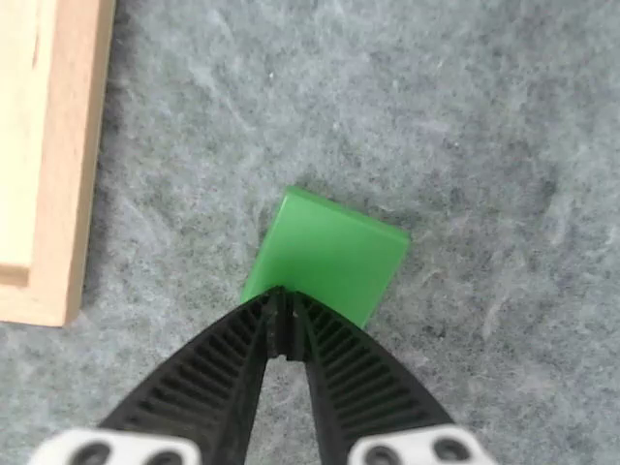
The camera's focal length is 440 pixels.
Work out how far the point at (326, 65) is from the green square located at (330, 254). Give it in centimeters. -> Around 5.0 cm, point to point.
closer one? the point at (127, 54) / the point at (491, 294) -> Should be the point at (127, 54).
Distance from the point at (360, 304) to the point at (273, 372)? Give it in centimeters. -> approx 3.3 cm
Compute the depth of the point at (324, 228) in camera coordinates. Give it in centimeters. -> 11.6 cm, roughly.
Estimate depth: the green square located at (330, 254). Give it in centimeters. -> It's 11.8 cm away.
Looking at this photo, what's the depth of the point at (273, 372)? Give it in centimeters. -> Roughly 12.8 cm.
